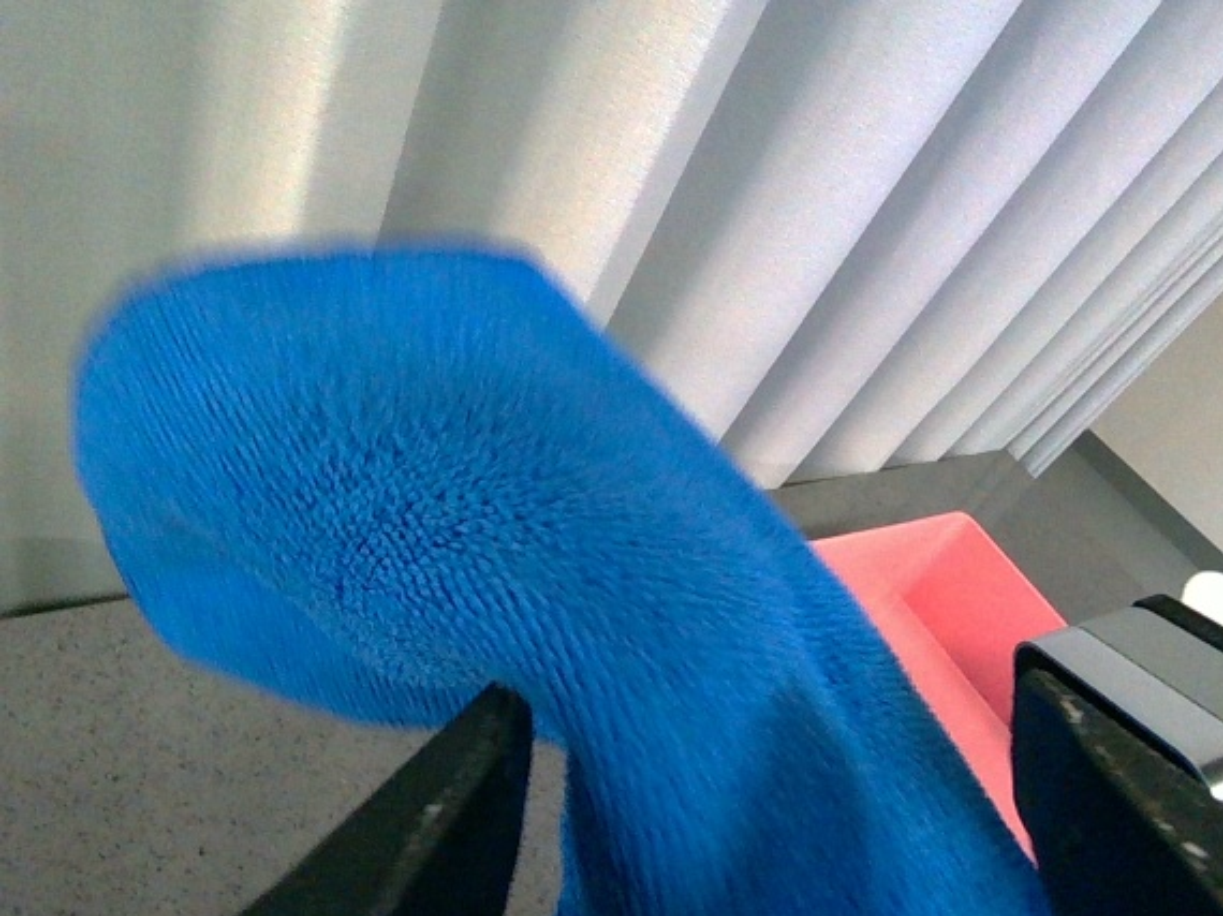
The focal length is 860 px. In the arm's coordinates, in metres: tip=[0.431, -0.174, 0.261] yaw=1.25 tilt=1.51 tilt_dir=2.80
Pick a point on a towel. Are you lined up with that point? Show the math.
Towel: at (539, 582)
Where the gripper would land if lowered vertically: (757, 711)
Error right in the picture ≈ -0.029 m
Error up in the picture ≈ 0.009 m
Picture right, in the arm's axes = (cos(yaw), sin(yaw)) = (cos(1.25), sin(1.25)) = (0.315, 0.949)
Picture up, in the arm's axes = (-sin(yaw), cos(yaw)) = (-0.949, 0.315)
Move = error right * picture right + error up * picture up = -0.029 * (0.315, 0.949) + 0.009 * (-0.949, 0.315) = (-0.018, -0.025) m
Goal = tip + move = (0.431, -0.174) + (-0.018, -0.025) = (0.413, -0.199) m
Distance to move = sqrt((-0.018)^2 + (-0.025)^2) = 0.031 m
Lined up (within 0.02 m)? 0.031 >= 0.02, so no
